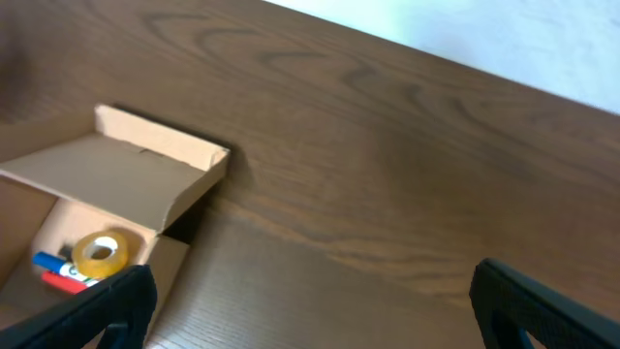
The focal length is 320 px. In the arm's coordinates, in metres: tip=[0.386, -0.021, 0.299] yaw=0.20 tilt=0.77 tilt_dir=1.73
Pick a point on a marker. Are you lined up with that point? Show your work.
Marker: pixel (44, 260)
Spot straight below the gripper: (297, 286)
Offset right in the picture ≈ -0.295 m
Offset up in the picture ≈ 0.024 m
Picture right, in the arm's axes = (cos(yaw), sin(yaw)) = (cos(0.20), sin(0.20)) = (0.980, 0.199)
Picture up, in the arm's axes = (-sin(yaw), cos(yaw)) = (-0.199, 0.980)
Move = offset right × picture right + offset up × picture up = -0.295 × (0.980, 0.199) + 0.024 × (-0.199, 0.980) = (-0.294, -0.035) m
New position = tip + move = (0.386, -0.021) + (-0.294, -0.035) = (0.092, -0.056) m
Distance to move = √((-0.294)² + (-0.035)²) = 0.296 m
Lined up (within 0.02 m)? 0.296 ≥ 0.02, so no
